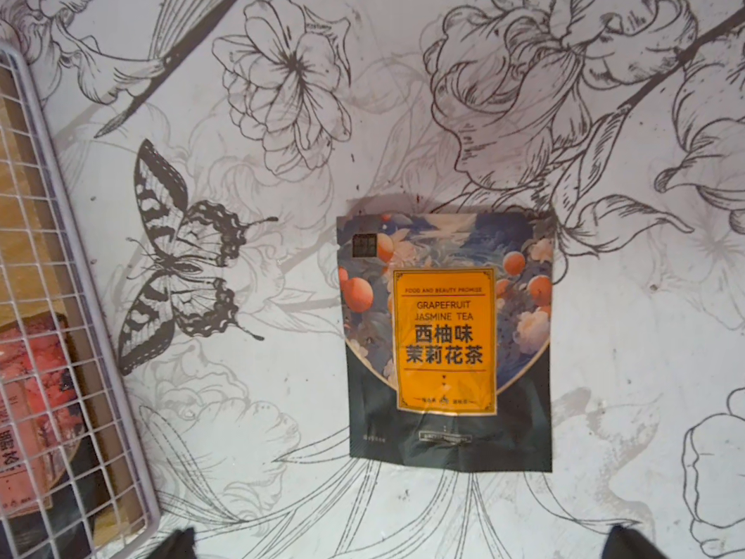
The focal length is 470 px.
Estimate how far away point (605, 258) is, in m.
0.170
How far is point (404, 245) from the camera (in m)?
0.177
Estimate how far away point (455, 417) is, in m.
0.177
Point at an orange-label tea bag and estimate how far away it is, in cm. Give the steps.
Pixel: (442, 300)
Edges: (394, 343), (495, 341)
Size in pixels = sqrt((495 - 394)**2 + (343 - 341)**2) = 101 px
True size ~ 3.7 cm
Distance from the camera = focal length * true size / size in pixels = 470 * 3.7 / 101 = 17.2 cm
